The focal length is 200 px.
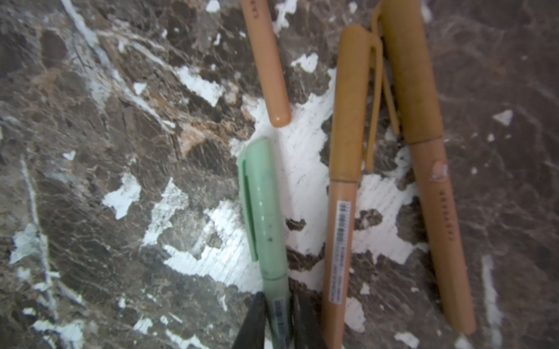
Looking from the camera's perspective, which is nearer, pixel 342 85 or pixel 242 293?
pixel 342 85

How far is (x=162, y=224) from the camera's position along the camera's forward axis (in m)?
0.103

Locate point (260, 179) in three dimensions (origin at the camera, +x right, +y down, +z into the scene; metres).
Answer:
(-0.007, 0.002, 0.082)

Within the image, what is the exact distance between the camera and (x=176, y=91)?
96 mm

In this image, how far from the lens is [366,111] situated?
0.089 meters

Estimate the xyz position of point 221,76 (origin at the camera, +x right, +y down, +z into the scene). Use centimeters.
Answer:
(-2.6, -4.4, 9.4)

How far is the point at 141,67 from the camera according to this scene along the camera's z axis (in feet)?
0.319

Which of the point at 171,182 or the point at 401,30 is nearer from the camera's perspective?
the point at 401,30

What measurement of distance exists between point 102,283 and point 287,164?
0.393 ft

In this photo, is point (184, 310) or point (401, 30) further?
point (184, 310)

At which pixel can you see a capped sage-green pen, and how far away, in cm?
[263, 211], 8.4 cm

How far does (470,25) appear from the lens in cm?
8.3

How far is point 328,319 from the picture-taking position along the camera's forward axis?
88 millimetres

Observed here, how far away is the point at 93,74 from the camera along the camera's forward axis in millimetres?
100

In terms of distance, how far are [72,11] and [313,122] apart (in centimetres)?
13.2

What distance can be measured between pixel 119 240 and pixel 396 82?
15.2cm

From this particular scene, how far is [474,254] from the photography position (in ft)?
0.294

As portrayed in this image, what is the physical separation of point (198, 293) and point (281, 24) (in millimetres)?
131
